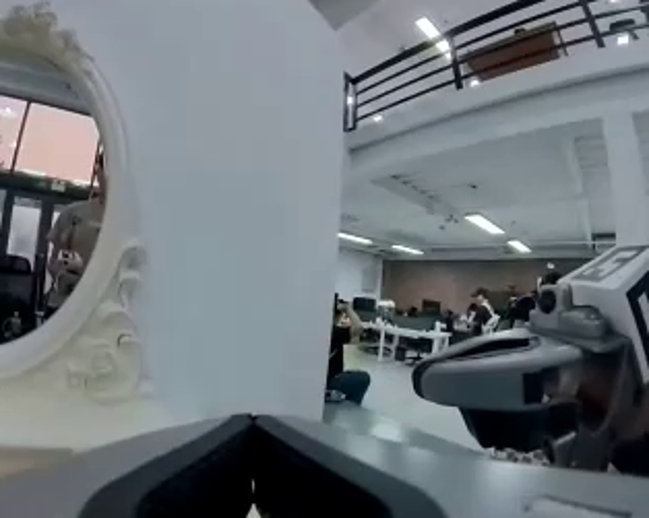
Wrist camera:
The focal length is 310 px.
Depth estimate for the point at (182, 465), please. Tell me briefly. Its depth is about 6.4 cm.
What's the distance from my viewpoint to the point at (275, 225)? Tell me briefly. Approximately 86.9 cm.
Does the point at (162, 234) or the point at (358, 422) sit farther from the camera? Tell me briefly. The point at (358, 422) is farther.
closer one? the point at (406, 21) / the point at (184, 83)
Tell me briefly. That would be the point at (184, 83).
How far apart are the point at (406, 21) and the point at (358, 422) in real space, point to point? Tell me briefly. Around 517.7 cm, point to point.
